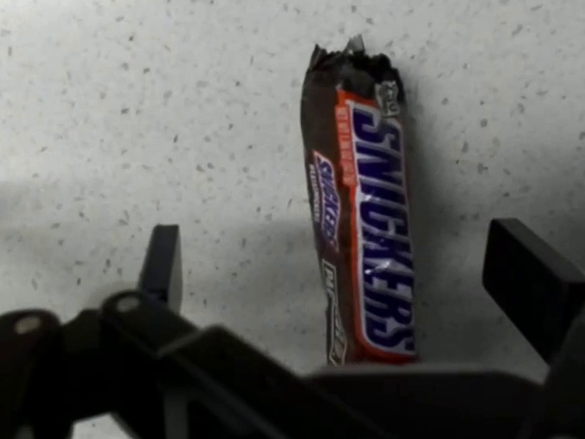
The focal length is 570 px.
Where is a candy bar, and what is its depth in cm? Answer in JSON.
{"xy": [373, 203], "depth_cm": 16.5}
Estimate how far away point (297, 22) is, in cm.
18.9
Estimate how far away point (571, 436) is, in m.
0.071
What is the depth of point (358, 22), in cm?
18.7
